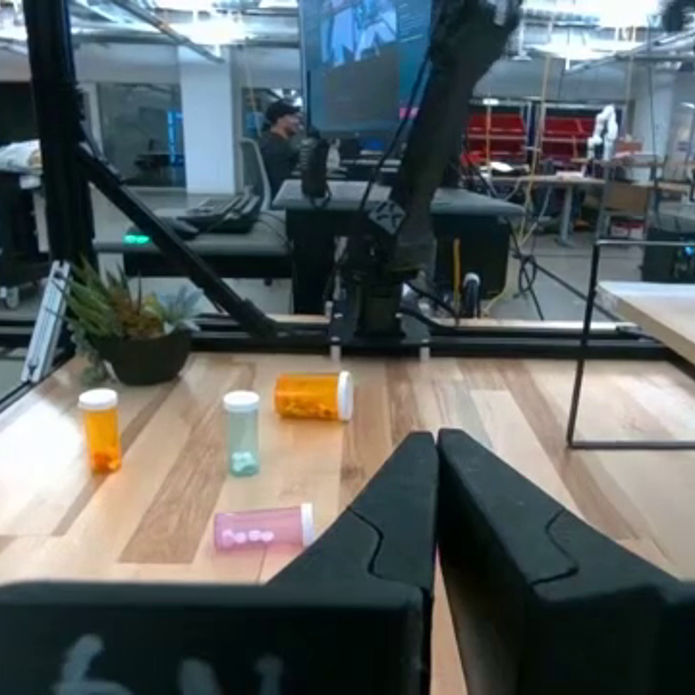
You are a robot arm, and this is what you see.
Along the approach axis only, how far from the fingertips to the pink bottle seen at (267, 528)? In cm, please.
26.2 cm

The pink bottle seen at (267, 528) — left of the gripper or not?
yes

